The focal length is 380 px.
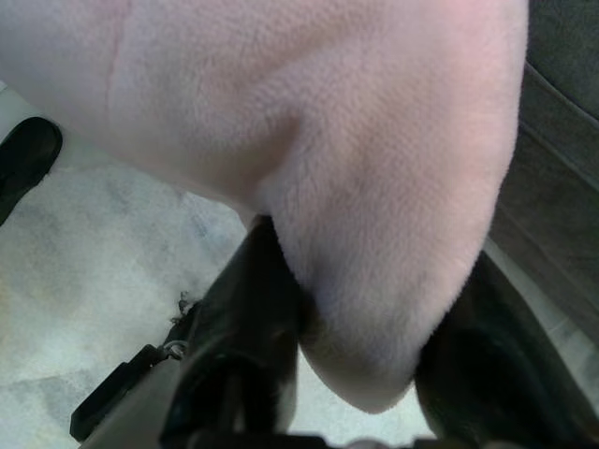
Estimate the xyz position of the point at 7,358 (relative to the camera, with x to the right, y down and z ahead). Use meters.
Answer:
(-0.449, 0.221, 0.577)

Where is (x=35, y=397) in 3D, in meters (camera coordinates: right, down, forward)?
(-0.411, 0.284, 0.584)

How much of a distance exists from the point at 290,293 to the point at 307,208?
1.4 cm

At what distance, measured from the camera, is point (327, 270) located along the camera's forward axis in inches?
2.42

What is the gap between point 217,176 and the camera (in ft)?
0.235

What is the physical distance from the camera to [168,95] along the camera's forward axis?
0.208 feet

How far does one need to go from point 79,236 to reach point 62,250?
0.110 ft

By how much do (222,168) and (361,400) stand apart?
2.04 inches

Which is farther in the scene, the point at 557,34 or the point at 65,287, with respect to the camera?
the point at 65,287

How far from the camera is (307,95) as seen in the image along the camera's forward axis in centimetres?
5.8

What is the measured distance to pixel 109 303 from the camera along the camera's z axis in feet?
1.941

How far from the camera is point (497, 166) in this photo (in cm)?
6.1

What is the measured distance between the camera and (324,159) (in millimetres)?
58

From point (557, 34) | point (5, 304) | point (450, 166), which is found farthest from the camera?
point (5, 304)

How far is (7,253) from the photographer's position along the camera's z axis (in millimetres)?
573

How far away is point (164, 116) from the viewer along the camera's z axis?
6.6 centimetres

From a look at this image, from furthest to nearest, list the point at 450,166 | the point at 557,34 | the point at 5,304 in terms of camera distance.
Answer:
the point at 5,304 > the point at 557,34 > the point at 450,166

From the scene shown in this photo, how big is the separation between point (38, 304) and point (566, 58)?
0.716 meters

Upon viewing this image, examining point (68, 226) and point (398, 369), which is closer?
point (398, 369)

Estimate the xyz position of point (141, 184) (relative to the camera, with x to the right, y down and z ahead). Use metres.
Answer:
(-0.247, -0.049, 0.591)

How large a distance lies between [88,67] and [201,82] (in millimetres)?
26

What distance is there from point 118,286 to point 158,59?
0.607 metres
